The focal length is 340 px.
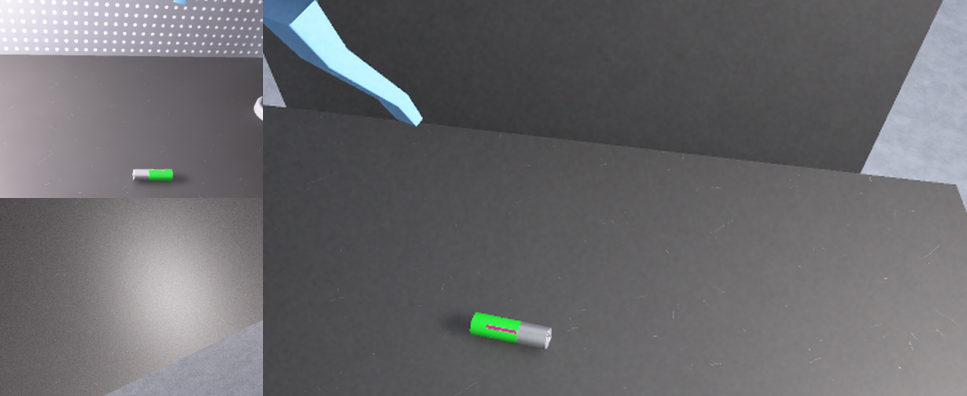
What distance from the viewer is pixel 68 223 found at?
0.402 metres

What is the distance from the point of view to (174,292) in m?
0.517

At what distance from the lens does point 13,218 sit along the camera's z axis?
0.387m

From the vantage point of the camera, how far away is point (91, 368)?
613 mm

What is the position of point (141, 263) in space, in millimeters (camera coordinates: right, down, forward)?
(13, -46, 464)

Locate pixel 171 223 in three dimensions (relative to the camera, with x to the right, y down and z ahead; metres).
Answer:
(0.050, -0.092, 0.426)

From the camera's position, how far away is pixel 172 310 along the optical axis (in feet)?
1.790

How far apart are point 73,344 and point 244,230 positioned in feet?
1.029

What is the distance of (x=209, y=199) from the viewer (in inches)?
16.16

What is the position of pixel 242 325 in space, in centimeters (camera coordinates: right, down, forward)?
(20.4, 5.4, 61.4)

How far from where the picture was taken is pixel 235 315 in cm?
58.8

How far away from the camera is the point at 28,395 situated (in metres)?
0.630

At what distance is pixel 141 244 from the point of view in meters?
0.441
